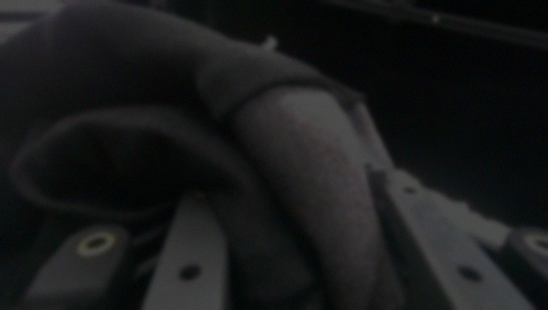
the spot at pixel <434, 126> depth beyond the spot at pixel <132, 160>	43.3 inches
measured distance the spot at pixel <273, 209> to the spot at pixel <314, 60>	52.2 inches
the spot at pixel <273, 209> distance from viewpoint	2.7 inches
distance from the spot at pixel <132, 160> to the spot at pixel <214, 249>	1.3 inches
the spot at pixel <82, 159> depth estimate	3.0 inches
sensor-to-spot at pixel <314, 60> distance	51.2 inches
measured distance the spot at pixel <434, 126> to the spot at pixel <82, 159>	52.1 inches
